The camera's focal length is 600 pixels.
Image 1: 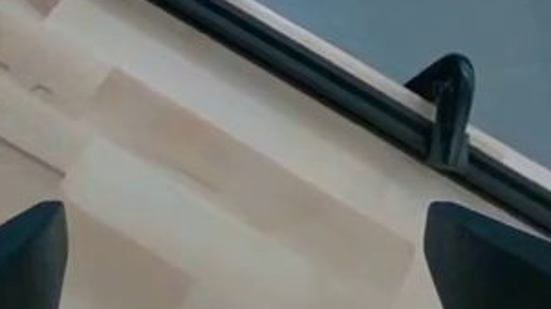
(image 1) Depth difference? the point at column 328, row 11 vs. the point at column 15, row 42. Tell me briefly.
The gap is 107.6 cm.

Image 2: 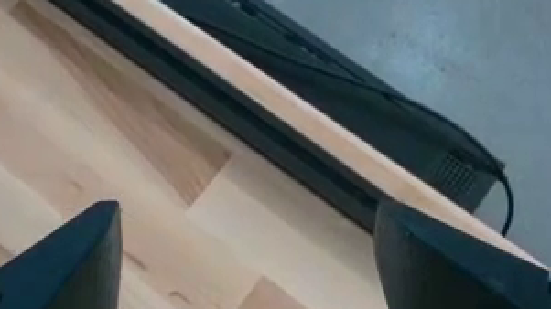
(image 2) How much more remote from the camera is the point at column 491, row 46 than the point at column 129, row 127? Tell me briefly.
The point at column 491, row 46 sits 96.7 cm further back.

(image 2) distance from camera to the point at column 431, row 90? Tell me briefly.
I'd say 127.7 cm.

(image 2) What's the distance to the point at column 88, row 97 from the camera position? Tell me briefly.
About 35.1 cm from the camera.

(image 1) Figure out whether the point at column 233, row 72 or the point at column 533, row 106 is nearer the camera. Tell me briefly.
It's the point at column 233, row 72.

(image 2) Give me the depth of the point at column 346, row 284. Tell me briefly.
I'd estimate 33.3 cm.

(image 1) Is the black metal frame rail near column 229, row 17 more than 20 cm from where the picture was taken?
yep

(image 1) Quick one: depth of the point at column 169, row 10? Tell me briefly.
38.7 cm from the camera.

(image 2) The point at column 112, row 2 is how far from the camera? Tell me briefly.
Approximately 35.3 cm.

